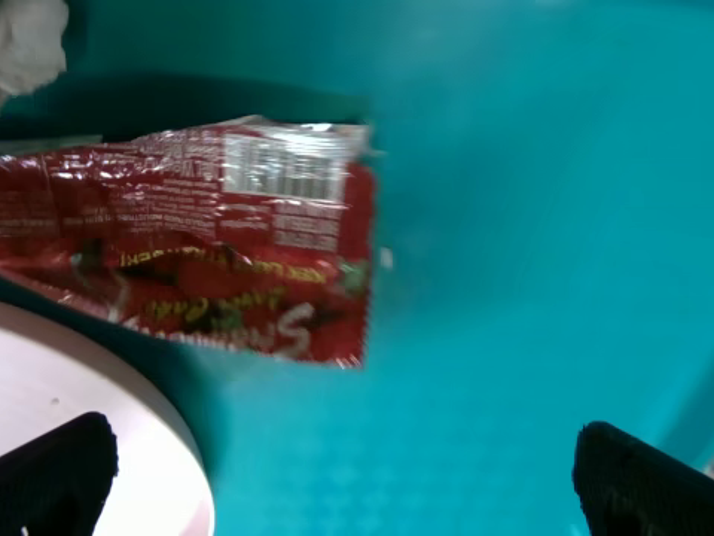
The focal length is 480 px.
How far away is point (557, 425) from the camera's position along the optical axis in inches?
8.13

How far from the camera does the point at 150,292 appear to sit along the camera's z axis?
0.133m

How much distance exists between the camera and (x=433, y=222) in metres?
0.152

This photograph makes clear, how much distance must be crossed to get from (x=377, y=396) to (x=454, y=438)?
0.043 meters

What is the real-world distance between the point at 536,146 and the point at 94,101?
12.3 cm

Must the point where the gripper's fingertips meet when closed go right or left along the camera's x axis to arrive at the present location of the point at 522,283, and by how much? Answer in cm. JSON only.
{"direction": "right", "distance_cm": 6.0}

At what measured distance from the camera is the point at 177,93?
0.126 meters

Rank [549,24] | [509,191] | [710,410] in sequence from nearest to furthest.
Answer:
[549,24], [509,191], [710,410]

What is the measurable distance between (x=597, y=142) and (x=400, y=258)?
0.223 feet

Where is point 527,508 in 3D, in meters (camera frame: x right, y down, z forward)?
(0.083, 0.118, 0.236)

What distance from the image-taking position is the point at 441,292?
0.545ft

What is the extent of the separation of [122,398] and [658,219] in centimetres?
18.3

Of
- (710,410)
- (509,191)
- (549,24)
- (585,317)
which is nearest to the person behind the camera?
(549,24)

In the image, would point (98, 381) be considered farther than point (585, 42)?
Yes

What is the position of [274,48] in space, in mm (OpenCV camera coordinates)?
(-21, -56, 123)

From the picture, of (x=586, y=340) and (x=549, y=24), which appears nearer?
(x=549, y=24)

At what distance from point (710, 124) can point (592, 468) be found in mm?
115

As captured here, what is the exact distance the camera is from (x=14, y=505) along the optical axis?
66 mm

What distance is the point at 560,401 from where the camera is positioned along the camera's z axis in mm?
199

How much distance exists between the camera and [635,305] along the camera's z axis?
0.583 ft

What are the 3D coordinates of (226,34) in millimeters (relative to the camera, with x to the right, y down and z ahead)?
(-33, -58, 120)

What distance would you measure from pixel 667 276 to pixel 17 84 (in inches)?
8.08

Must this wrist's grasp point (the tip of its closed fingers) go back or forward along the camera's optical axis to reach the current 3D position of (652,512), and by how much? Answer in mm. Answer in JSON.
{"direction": "back", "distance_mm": 21}

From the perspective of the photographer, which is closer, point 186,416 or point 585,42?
point 585,42

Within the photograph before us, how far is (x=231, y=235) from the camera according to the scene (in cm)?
13.6

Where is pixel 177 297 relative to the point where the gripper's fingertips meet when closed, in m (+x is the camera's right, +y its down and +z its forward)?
(-0.048, -0.026, 0.040)

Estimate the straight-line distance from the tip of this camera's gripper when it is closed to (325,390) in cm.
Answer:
8.9
